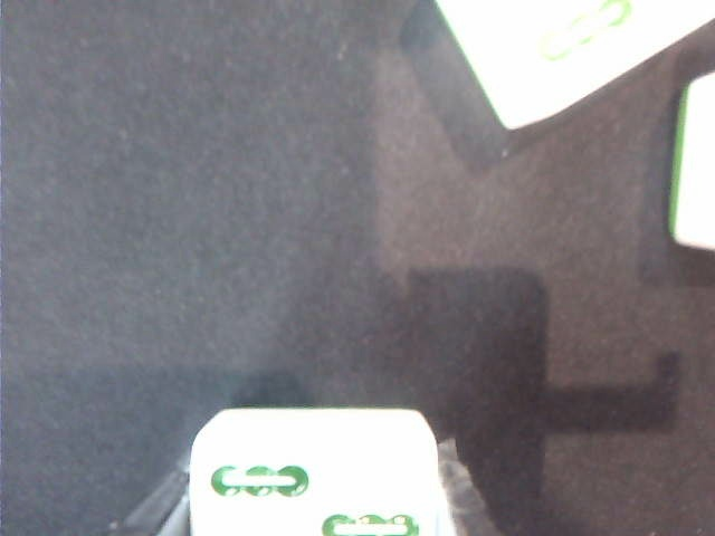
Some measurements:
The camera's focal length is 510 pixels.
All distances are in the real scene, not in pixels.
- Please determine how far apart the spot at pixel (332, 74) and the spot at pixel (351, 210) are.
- Approximately 1.1 inches.
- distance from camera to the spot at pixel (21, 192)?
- 4.2 inches.
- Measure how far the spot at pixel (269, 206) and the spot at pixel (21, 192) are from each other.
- Around 2.0 inches.
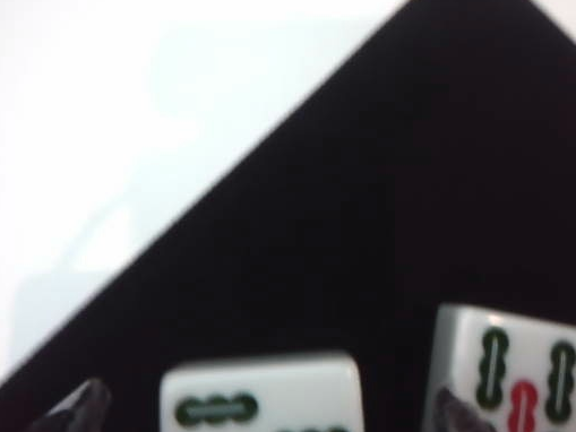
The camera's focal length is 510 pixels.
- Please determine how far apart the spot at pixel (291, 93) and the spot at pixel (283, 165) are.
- Approximately 0.9 inches.
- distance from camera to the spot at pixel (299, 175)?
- 5.7 inches.
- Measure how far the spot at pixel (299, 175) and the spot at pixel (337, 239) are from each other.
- Around 0.8 inches.
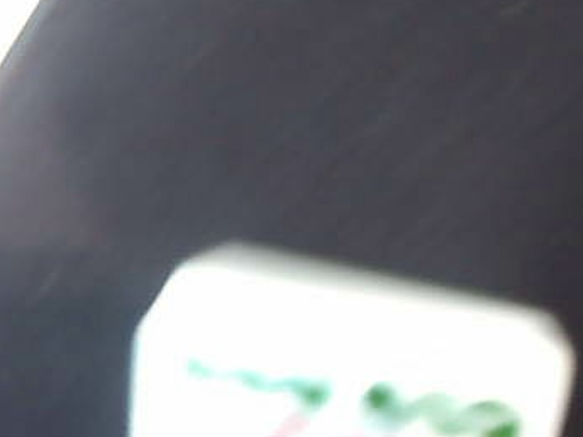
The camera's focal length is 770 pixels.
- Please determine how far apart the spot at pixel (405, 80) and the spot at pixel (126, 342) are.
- Approximately 2.0 inches.
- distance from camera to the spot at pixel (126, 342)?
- 4.3 inches.
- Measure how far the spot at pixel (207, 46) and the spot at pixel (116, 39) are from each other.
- Around 0.5 inches.
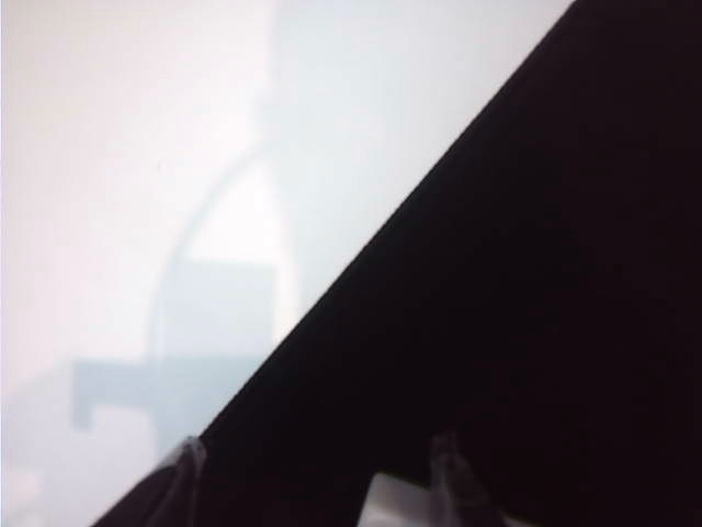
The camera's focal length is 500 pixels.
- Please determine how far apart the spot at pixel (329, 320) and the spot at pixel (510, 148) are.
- Approximately 2.4 inches.
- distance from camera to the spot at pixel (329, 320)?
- 5.0 inches.
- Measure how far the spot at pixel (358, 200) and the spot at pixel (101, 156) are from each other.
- Around 3.0 inches.
